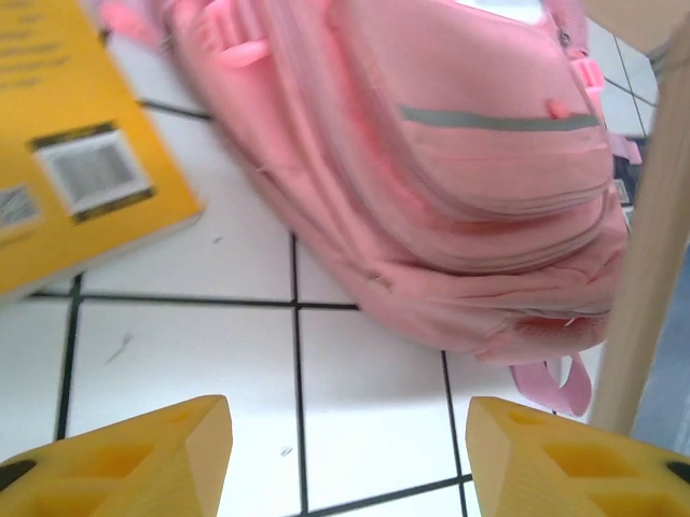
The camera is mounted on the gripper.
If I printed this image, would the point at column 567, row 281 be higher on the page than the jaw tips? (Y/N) Y.
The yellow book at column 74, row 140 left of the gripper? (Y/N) Y.
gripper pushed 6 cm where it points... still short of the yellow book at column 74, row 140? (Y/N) Y.
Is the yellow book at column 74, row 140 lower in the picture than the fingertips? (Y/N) N.
